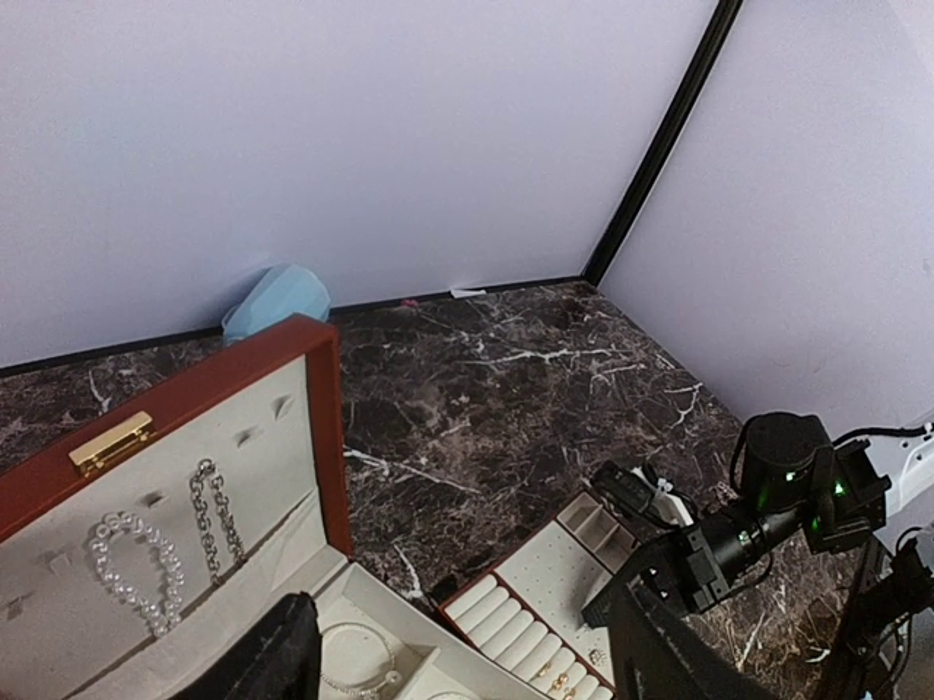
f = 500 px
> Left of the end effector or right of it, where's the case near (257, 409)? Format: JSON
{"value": "left"}
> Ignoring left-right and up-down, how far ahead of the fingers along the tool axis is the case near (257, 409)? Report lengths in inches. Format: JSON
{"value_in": 5.0}
